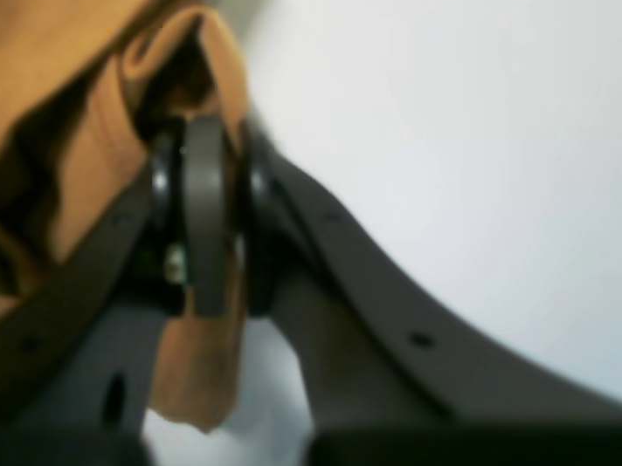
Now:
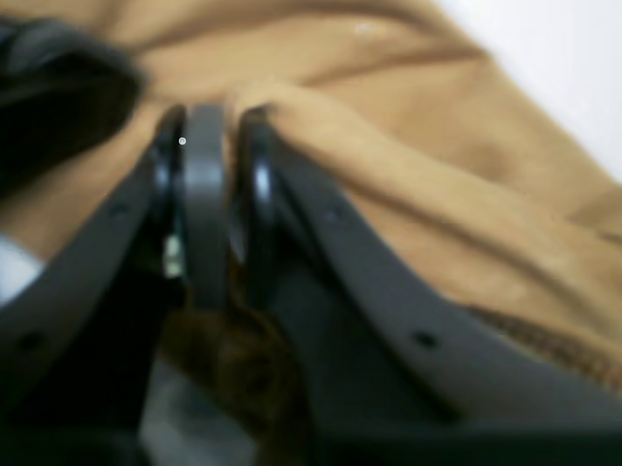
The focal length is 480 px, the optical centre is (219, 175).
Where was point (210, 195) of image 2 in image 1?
moved
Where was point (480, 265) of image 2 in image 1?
out of view
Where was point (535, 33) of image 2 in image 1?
out of view
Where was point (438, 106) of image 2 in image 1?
out of view
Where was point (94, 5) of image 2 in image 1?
out of view
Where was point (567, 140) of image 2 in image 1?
out of view
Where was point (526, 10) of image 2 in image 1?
out of view
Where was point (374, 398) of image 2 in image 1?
on the gripper
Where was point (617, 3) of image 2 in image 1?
out of view
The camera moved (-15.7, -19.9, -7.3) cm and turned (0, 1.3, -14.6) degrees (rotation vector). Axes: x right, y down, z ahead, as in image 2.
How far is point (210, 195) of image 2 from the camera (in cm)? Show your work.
Match in image 1: it moved, so can't triangulate
Estimated depth ≈ 9.5 cm
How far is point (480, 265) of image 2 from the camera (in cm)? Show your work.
Match in image 1: out of view, so can't triangulate
Estimated depth ≈ 14.9 cm
